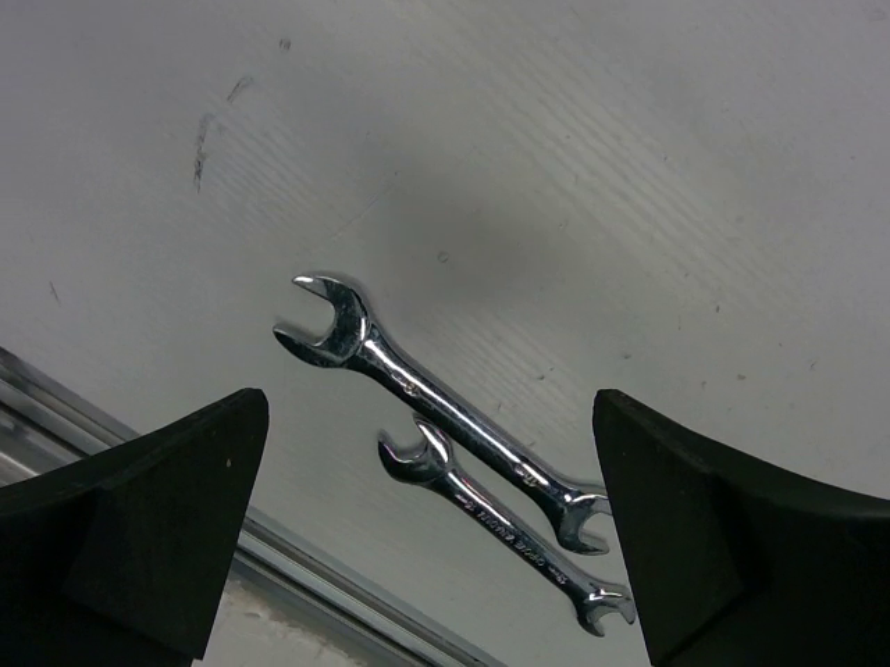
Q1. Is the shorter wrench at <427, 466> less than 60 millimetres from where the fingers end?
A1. No

